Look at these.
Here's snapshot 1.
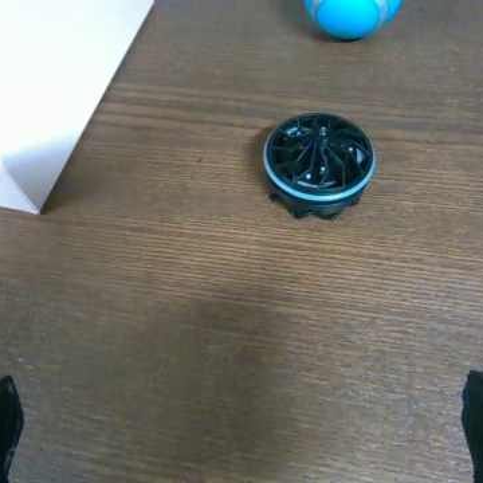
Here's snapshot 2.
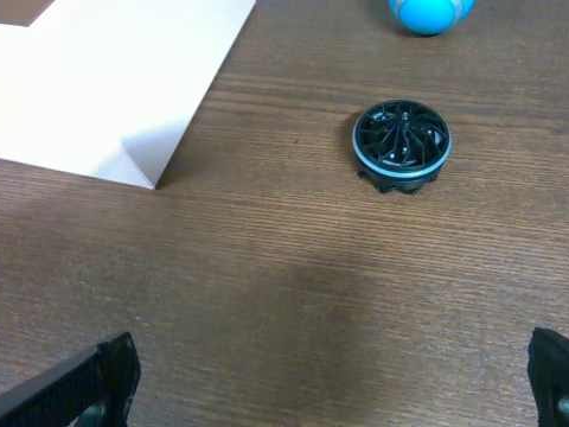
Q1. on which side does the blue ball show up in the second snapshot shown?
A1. right

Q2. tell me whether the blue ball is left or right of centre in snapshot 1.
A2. right

